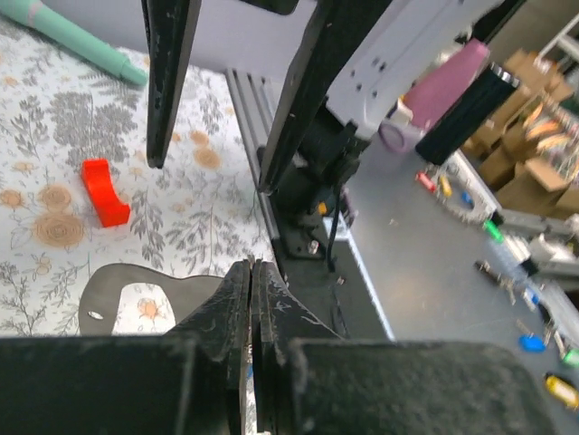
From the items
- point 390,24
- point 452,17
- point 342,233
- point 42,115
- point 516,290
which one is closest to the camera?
point 452,17

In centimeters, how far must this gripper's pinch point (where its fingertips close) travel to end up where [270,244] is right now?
33.3

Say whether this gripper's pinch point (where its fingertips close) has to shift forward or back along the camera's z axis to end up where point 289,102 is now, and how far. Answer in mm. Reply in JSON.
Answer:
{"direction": "back", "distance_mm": 19}

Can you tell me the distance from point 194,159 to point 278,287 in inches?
17.18

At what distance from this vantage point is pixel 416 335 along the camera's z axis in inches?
19.48

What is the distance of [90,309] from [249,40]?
1.789 feet

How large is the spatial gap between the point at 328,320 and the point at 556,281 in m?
0.558

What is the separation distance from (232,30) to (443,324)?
22.51 inches

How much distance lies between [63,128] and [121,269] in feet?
0.671

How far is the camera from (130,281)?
36.3cm

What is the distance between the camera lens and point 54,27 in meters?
0.517

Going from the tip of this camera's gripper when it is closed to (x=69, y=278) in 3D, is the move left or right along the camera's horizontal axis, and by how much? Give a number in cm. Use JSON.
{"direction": "left", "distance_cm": 18.6}

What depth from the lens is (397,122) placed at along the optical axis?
2.966ft

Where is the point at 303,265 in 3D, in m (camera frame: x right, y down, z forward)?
(0.016, 0.060, 0.481)

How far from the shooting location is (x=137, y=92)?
1.801 ft

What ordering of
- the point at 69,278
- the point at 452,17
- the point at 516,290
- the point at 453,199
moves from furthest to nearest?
the point at 453,199
the point at 516,290
the point at 452,17
the point at 69,278

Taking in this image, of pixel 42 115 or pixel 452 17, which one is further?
pixel 42 115

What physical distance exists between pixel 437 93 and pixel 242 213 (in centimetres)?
62.8

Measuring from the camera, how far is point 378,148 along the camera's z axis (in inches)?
30.74

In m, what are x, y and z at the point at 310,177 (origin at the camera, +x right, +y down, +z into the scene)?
(0.025, -0.050, 0.488)

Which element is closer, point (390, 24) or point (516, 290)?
point (390, 24)

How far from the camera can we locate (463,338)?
53.4 cm

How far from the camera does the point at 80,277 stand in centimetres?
34.2

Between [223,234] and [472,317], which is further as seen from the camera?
[472,317]

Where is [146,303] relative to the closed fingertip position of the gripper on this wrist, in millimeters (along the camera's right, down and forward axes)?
(-122, 60, 208)

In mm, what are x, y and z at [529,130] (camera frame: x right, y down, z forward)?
(1823, -665, 3088)

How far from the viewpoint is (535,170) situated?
8.817ft
